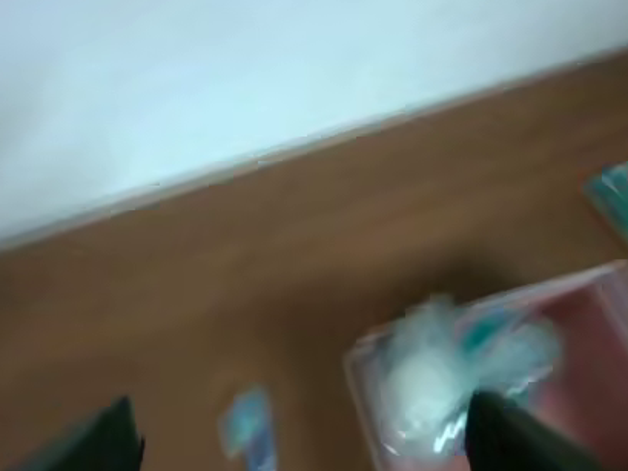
1. i need the depth for the spot at pixel [326, 132]
Give it in centimeters. Roughly is fine. Leave out the unit.
54
2. Quick one: depth of the spot at pixel [602, 29] in centimeters? Roughly is fine. Leave out the unit.
53
3. Depth of the spot at pixel [149, 427] from the viewer in centimeters? Roughly is fine. Leave out the unit.
42
4. quick q: the spot at pixel [461, 255] under 20 centimetres from the cam? Reply YES or NO.
NO
5. Find the distance between the spot at pixel [123, 108] and the camera. Give it in centimeters. Roughly is fine. Leave out the unit.
42
6. How far does the spot at pixel [326, 132] sit from the spot at pixel [461, 255] in centimeters? Roughly is fine. Leave out the unit.
19
7. I'm checking: the spot at pixel [289, 405] further than 30 centimetres from the camera? Reply YES or NO.
YES
8. Is it more than 67 centimetres from the camera to the spot at pixel [591, 365]? Reply YES or NO.
NO
